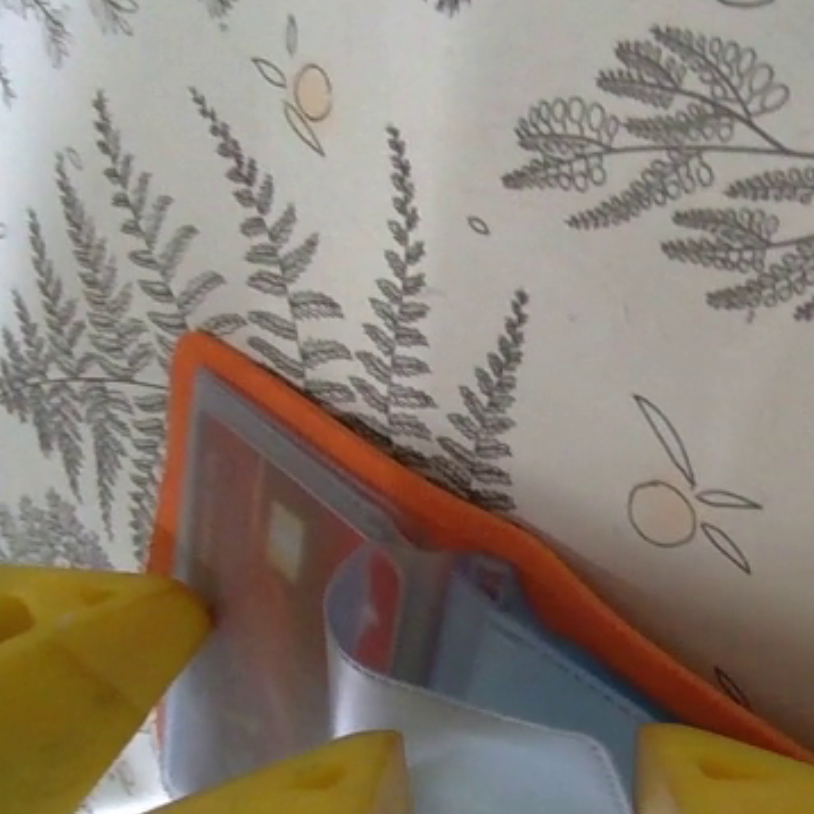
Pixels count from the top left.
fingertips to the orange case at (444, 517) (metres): left 0.010, up 0.010, forward 0.035
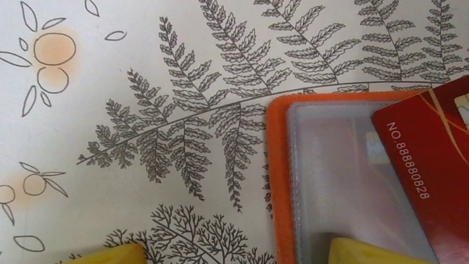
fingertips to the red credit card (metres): right 0.062, up 0.033, forward 0.020
